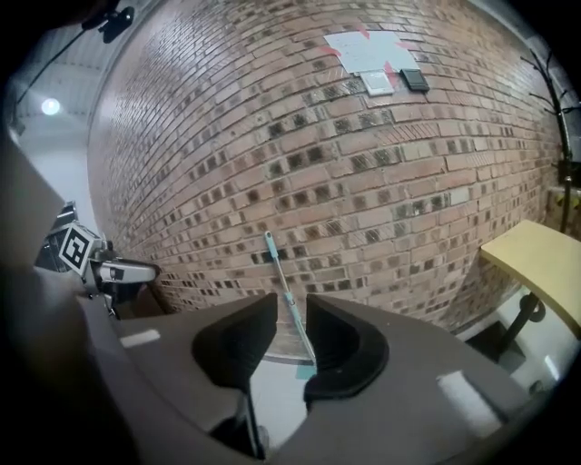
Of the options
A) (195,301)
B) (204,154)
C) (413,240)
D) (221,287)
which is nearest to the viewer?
(413,240)

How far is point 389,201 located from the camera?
1.249 feet

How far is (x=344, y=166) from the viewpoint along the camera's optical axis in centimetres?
38.4

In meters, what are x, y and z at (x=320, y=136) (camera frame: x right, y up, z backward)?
(0.091, 0.280, -0.371)

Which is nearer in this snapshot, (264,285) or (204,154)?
(204,154)

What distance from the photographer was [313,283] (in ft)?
1.748

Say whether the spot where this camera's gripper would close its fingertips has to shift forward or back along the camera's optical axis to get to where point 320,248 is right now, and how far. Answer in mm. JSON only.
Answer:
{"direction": "forward", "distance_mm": 374}

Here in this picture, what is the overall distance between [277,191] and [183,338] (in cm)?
45.0

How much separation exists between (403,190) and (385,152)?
0.134 meters

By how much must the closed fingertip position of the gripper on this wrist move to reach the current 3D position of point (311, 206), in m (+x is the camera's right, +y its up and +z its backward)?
(0.075, 0.124, -0.338)

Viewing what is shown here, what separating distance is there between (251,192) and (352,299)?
0.591 m

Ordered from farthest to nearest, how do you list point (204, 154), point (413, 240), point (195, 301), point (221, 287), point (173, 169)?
point (195, 301) → point (221, 287) → point (173, 169) → point (204, 154) → point (413, 240)

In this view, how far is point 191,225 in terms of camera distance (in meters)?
0.595

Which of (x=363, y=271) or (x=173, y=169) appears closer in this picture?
(x=363, y=271)

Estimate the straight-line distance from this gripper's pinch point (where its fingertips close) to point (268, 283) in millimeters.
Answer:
527

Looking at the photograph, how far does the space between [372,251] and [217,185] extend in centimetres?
63.6

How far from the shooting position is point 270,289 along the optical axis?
1.943 ft

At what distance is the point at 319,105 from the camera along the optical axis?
33.9 cm

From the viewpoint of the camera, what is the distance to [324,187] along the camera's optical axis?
16.40 inches

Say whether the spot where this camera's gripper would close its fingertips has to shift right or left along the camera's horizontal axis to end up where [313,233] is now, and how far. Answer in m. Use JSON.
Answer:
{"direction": "right", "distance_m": 0.085}

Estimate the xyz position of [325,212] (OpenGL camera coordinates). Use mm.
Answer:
(112, 52, -440)

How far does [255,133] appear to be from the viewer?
15.98 inches

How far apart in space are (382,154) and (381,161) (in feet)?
0.066

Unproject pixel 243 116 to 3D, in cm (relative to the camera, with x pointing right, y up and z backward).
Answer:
(-16.8, 39.5, -39.4)

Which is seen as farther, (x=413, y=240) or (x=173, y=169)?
(x=173, y=169)

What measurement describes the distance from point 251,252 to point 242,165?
0.338 metres

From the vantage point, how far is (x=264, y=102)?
0.365 m
